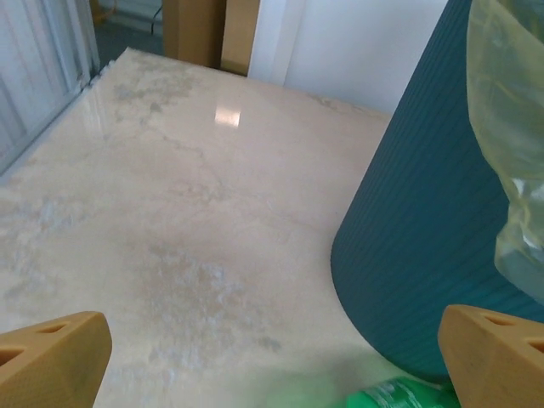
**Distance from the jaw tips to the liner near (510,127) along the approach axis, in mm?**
About 52 mm, forward only.

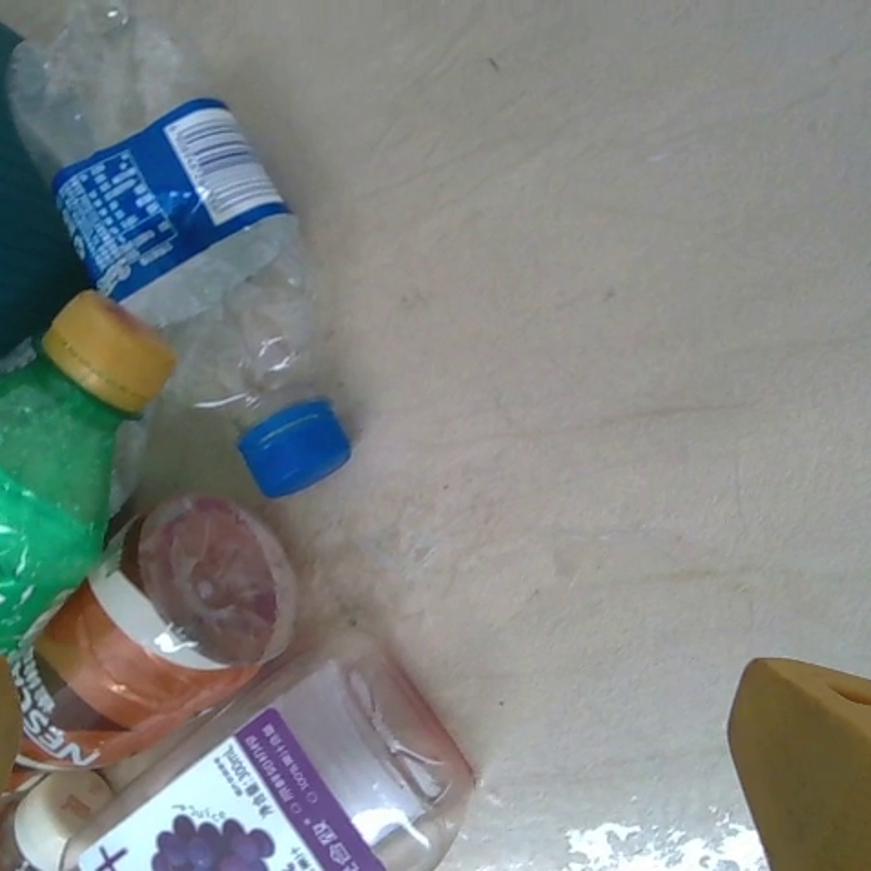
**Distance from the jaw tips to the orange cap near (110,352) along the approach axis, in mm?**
About 90 mm, forward only.

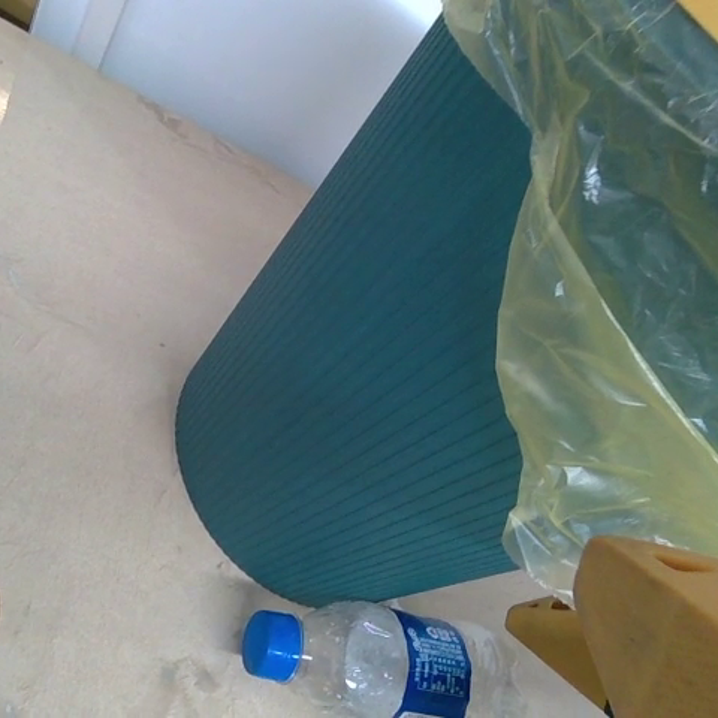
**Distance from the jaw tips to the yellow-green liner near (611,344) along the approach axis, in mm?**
About 58 mm, forward only.

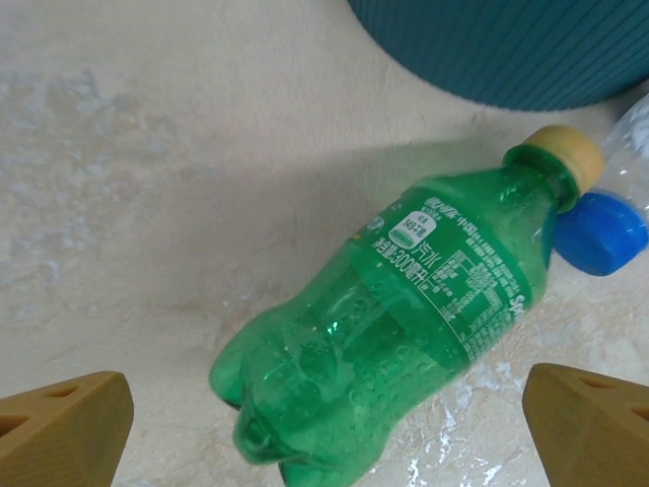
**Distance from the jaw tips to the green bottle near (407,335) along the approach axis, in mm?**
About 21 mm, forward only.

